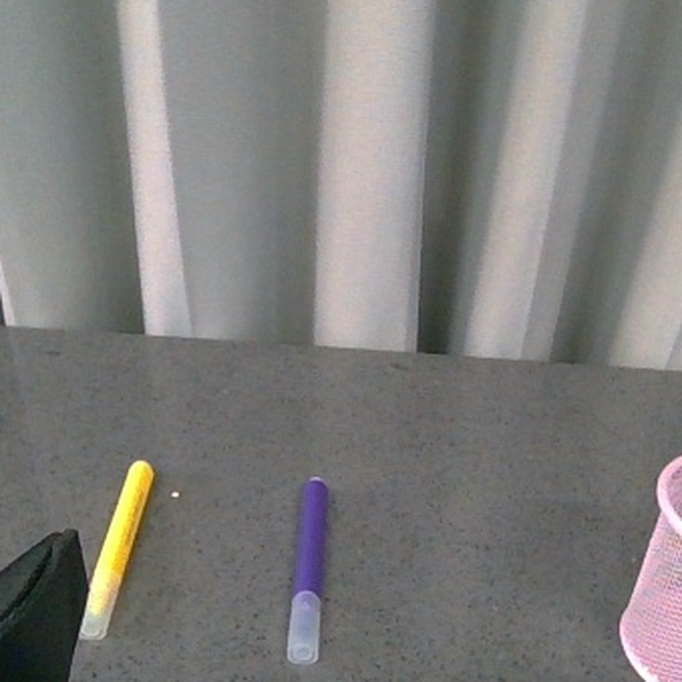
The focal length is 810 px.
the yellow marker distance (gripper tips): 14.0 inches
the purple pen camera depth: 17.0 inches
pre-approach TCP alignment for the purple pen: 0.7 inches to the left / 9.2 inches down
